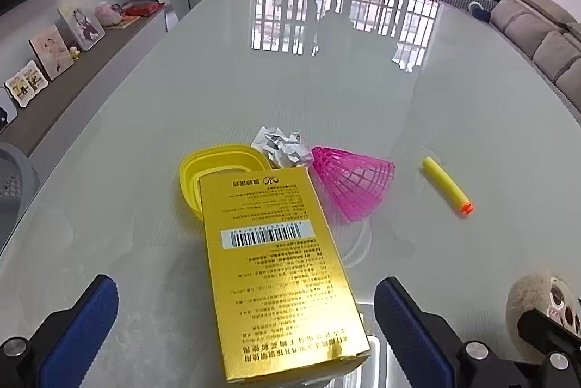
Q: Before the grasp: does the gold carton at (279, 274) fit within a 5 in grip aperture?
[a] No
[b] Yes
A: [b] Yes
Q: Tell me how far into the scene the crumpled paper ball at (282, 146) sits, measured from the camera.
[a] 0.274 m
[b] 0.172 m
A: [a] 0.274 m
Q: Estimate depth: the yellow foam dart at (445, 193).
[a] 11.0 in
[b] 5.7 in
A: [a] 11.0 in
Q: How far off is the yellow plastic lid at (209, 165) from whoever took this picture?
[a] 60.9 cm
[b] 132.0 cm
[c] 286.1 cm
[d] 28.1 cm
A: [d] 28.1 cm
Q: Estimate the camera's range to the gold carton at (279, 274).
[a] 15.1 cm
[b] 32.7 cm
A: [a] 15.1 cm
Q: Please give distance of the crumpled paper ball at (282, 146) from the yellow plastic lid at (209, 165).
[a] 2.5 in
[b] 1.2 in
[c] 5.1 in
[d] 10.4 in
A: [a] 2.5 in
